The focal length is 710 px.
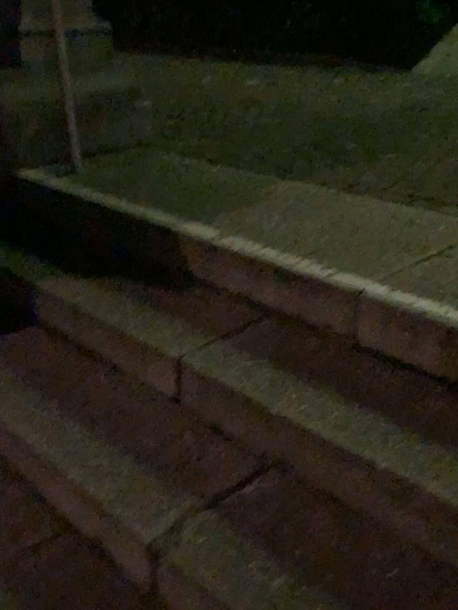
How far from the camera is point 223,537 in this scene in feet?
4.48

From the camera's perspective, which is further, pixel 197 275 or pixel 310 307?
pixel 197 275

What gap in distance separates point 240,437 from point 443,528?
497mm

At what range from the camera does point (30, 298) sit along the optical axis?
7.33ft

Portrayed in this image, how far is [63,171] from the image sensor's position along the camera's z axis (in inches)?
111

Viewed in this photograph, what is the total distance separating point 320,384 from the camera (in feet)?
5.15

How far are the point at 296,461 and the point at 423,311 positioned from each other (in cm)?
44

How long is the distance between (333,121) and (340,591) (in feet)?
8.62

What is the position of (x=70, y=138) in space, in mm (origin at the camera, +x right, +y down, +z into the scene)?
(-649, -684, 2912)

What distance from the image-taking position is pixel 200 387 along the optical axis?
5.57 ft

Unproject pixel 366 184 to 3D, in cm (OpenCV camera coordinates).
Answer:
(49, -43, 248)

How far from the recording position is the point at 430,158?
280 cm

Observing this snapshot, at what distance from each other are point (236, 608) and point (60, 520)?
1.80 ft

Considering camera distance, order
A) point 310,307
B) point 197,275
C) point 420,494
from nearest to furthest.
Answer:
point 420,494
point 310,307
point 197,275

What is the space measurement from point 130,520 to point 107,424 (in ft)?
1.08

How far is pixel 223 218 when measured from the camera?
2.20 metres

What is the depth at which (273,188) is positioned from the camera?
7.68 feet

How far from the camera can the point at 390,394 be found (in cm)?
149

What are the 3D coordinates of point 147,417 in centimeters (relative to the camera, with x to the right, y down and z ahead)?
(-19, 27, 169)

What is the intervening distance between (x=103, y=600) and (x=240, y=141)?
2168mm

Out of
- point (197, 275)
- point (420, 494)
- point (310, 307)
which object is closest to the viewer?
point (420, 494)
